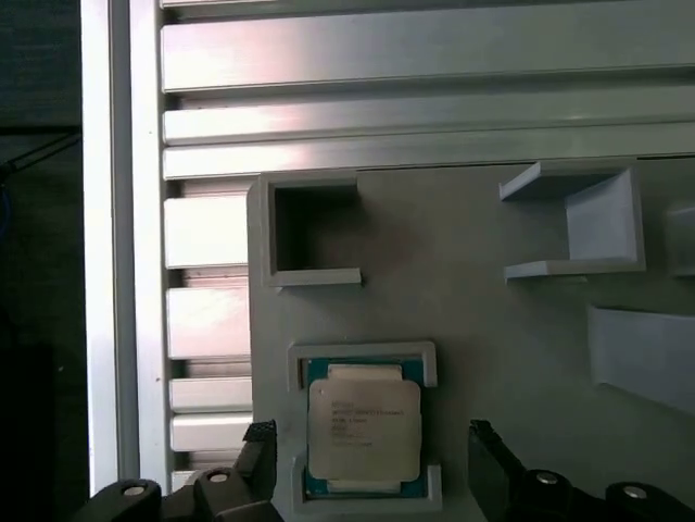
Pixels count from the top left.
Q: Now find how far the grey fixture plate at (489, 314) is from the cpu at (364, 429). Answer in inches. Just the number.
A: 2.7
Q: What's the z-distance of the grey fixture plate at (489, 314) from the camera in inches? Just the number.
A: 7.1
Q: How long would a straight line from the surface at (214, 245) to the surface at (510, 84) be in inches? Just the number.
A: 5.9
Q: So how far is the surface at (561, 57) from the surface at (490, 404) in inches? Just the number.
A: 6.1
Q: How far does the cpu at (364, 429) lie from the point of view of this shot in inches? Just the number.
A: 6.4
